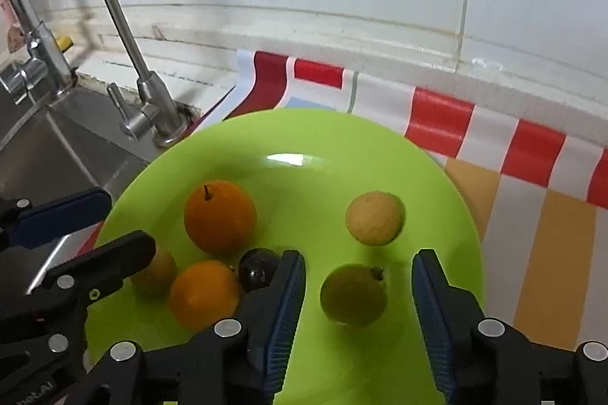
Input: Two claims: the yellow-green fruit near column 354, row 290 is to the left of the dark purple-black round fruit near column 257, row 266, or the yellow-green fruit near column 354, row 290 is to the right of the dark purple-black round fruit near column 257, row 266, from the camera's view. Which direction appears in the false claim: right or left?
Output: left
Input: Suppose the yellow-green fruit near column 354, row 290 stays put and the dark purple-black round fruit near column 257, row 266 gets nudged away from it. Seen from the camera, does the dark purple-black round fruit near column 257, row 266 slide right or left?
Output: left
